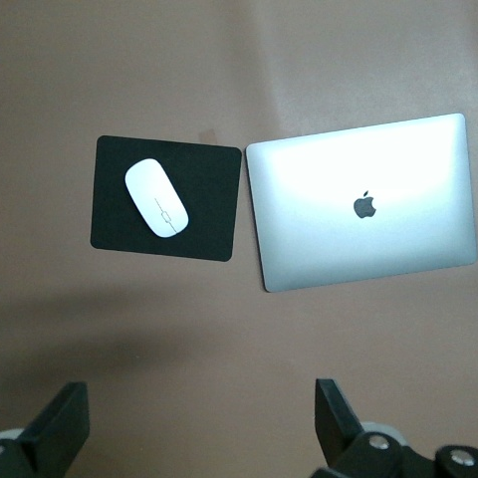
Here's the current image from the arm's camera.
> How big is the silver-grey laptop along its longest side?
30.4 centimeters
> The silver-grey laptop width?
20.8 centimeters
